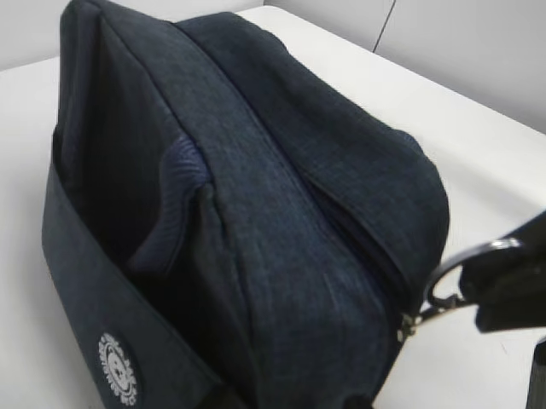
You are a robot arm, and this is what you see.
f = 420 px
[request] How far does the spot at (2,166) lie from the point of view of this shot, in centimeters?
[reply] 28.3 centimeters.
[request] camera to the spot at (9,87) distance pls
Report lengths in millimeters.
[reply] 329 millimeters.
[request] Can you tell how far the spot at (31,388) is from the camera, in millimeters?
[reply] 212 millimeters.
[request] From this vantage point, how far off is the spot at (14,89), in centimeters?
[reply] 32.8 centimeters.
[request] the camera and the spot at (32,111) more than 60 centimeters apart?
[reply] No.
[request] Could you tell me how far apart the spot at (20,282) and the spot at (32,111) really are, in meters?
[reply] 0.143 meters.
